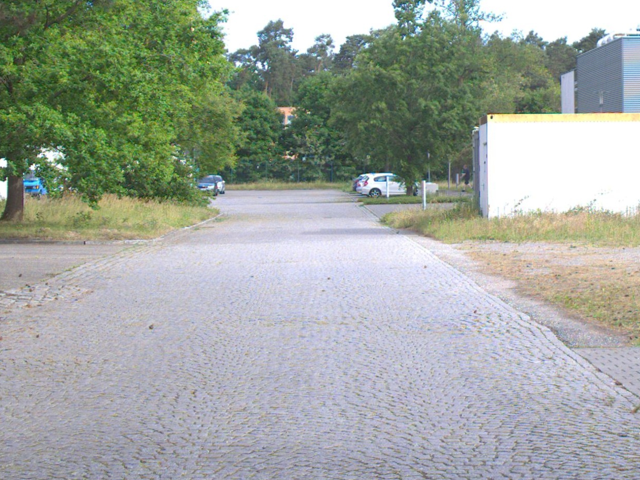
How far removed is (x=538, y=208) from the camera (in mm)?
42290

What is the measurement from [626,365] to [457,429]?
397 cm

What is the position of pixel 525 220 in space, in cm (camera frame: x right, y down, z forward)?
(459, -45, 3998)

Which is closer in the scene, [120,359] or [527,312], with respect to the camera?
[120,359]

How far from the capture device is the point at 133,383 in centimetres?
1299

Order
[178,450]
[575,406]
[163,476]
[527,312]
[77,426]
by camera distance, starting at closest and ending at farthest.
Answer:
1. [163,476]
2. [178,450]
3. [77,426]
4. [575,406]
5. [527,312]

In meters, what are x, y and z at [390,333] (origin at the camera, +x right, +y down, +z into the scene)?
(0.67, 0.87, 16.87)

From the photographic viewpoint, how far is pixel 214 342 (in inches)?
637

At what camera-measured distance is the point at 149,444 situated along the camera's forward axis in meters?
10.0

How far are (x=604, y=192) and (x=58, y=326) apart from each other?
25.8 metres

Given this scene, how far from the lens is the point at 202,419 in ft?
36.3

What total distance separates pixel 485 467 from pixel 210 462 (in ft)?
4.73

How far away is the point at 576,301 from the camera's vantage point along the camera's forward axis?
67.5ft

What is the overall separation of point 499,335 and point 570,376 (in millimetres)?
3145

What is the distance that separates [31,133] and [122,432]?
1177 inches

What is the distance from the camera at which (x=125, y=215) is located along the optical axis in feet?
147

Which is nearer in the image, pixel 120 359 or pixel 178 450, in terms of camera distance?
pixel 178 450

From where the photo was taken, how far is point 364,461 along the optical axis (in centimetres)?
938

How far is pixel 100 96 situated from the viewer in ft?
157

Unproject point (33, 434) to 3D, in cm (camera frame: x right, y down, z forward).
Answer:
(-167, 113, 1054)

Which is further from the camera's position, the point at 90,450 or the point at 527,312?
the point at 527,312

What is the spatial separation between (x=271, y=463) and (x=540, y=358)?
18.5 ft

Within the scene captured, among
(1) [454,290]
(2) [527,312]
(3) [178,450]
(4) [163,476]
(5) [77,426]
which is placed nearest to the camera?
(4) [163,476]
